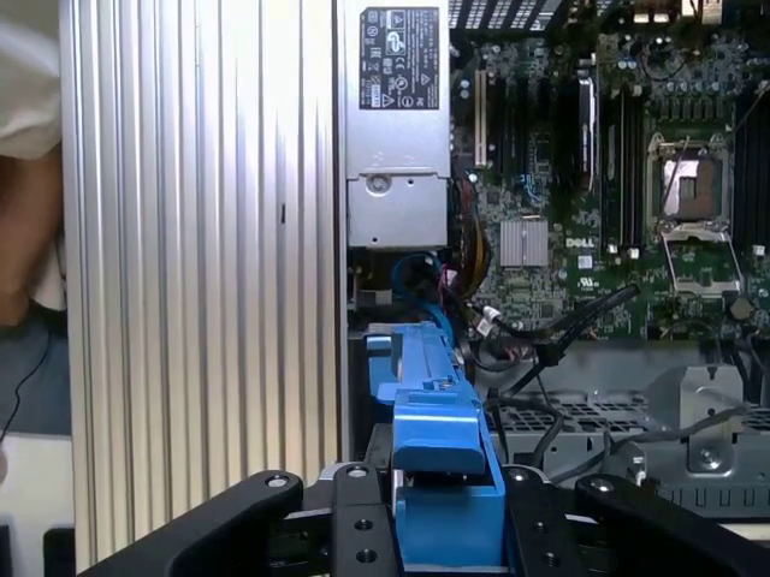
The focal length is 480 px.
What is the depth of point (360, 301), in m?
0.33
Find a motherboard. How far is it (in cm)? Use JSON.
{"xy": [656, 204], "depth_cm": 43.6}
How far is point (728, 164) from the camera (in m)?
0.43
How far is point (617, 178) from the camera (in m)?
0.41
